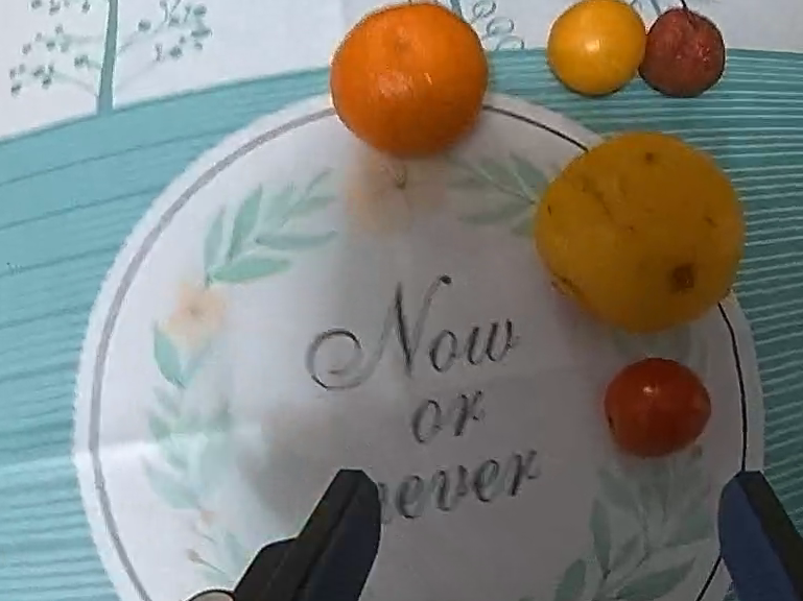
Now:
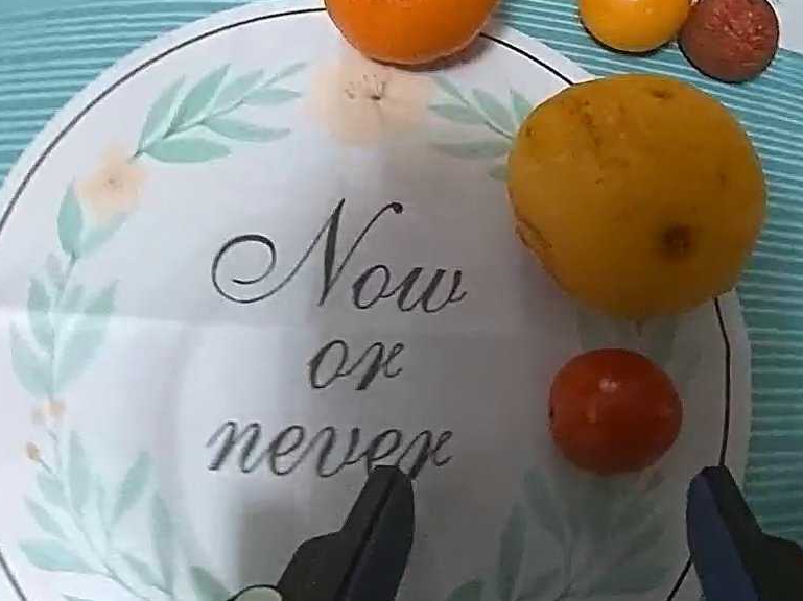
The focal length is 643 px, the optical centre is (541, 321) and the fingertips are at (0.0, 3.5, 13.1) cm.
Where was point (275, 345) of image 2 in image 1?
[379, 417]
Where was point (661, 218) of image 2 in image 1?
[668, 263]
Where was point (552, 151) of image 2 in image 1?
[574, 226]
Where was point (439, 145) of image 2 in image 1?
[465, 217]
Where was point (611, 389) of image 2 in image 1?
[653, 393]
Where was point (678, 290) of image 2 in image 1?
[689, 308]
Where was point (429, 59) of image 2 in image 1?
[441, 146]
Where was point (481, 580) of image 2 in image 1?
[583, 558]
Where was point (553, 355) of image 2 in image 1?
[601, 374]
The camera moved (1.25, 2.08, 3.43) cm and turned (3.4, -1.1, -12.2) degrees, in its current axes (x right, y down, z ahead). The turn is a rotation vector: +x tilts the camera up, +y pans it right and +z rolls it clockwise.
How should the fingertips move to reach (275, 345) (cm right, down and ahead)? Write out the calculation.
Same point in image 1: (379, 417)
Lens distortion: too large to triangulate
Depth by eye ≈ 13.2 cm
Right of the camera ≈ -5.8 cm
Down from the camera ≈ 0.5 cm
From the fingertips = (right, down, depth) - fingertips = (-5.8, 0.5, 13.2) - (0.0, 3.5, 13.1) = (-5.8, -3.0, 0.1) cm
Is that point where the fingertips would close? no
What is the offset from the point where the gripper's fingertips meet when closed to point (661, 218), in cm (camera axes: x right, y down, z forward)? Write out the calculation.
Same point in image 1: (668, 263)
Lens distortion: small
With the camera's turn undone = (668, 263) rotated by (-3.4, 1.1, 12.2) degrees = (686, 330)
Parallax in y = 330 - 218 = 112 px
Pixels from centre = 330 - 321 = 9 px
Depth = (focal length · move down - pixels from centre · move ahead) / parallax = (643 · 2.08 - 9 · 3.43) / 112 = (1337.44 - 30.87) / 112 = 1306.57 / 112 = 11.7 cm
Right of the camera = (x - centre x) · depth / focal length = (661 - 541) · 11.7 / 643 = 2.2 cm
Down from the camera = (y - centre y) · depth / focal length = (218 - 321) · 11.7 / 643 = -1.9 cm
From the fingertips = (right, down, depth) - fingertips = (2.2, -1.9, 11.7) - (0.0, 3.5, 13.1) = (2.2, -5.4, -1.4) cm
Is that point where the fingertips would close? no
